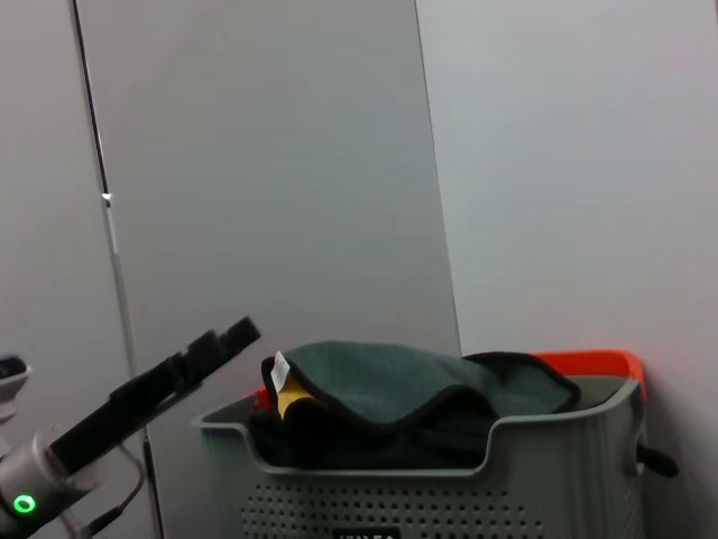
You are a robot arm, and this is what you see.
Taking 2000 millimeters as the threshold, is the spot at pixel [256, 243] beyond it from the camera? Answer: No
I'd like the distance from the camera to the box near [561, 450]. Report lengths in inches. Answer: About 17.8 inches
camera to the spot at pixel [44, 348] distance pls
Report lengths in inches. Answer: About 28.3 inches
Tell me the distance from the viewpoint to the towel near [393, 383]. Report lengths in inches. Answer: About 21.9 inches
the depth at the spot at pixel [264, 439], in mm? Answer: About 557 millimeters
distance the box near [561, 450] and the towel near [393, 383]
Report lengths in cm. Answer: About 15.2 centimeters
